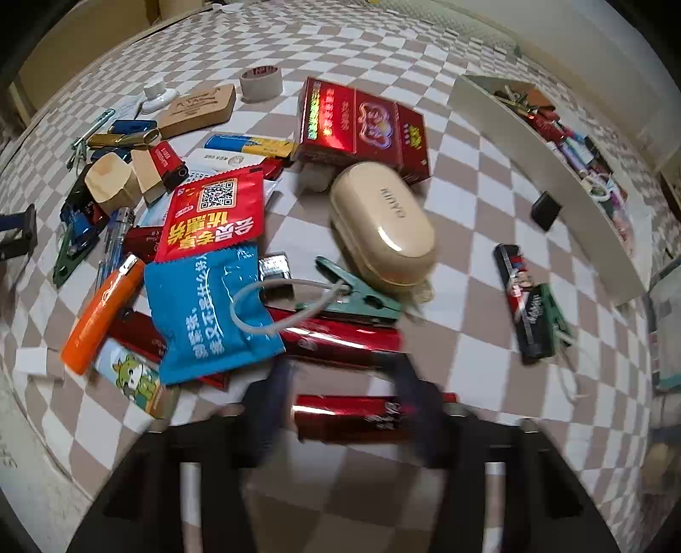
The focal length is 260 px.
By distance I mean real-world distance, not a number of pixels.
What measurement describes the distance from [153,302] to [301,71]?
1.018 feet

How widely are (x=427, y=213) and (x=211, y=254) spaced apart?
14.1 cm

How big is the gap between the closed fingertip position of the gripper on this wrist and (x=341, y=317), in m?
0.025

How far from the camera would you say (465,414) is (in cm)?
7.4

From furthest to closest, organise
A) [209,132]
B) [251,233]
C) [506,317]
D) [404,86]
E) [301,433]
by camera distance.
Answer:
[404,86], [209,132], [506,317], [251,233], [301,433]

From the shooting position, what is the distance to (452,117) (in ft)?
0.761

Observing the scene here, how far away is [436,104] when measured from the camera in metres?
0.237

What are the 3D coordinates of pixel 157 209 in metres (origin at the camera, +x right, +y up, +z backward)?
(-0.134, 0.060, -0.148)

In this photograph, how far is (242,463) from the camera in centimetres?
6.3

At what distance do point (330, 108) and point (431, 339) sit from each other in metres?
0.152

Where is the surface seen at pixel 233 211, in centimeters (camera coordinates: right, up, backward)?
(-6.2, 4.7, -13.6)

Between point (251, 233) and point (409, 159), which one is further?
point (409, 159)

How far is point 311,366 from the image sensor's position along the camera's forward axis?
0.427 ft

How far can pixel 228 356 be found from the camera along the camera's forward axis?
11.0 cm

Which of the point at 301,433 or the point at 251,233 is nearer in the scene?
the point at 301,433

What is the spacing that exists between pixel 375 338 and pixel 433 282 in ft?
0.180

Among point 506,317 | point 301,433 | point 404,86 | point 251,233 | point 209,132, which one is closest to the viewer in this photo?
point 301,433

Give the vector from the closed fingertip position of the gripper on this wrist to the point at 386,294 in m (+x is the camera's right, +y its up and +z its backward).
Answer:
(0.023, 0.036, -0.017)

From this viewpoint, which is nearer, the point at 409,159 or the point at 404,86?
the point at 409,159

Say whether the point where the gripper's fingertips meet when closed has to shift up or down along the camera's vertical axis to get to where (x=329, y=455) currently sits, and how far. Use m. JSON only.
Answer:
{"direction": "down", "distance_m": 0.045}

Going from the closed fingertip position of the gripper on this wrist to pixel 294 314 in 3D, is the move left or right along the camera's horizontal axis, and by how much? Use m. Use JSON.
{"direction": "left", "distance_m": 0.025}

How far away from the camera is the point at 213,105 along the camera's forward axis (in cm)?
18.3

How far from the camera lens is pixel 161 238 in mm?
126

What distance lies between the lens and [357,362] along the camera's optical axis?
0.127 meters

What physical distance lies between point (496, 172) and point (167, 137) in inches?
12.81

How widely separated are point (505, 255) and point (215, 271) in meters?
0.183

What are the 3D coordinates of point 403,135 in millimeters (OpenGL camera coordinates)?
(41, 107, -152)
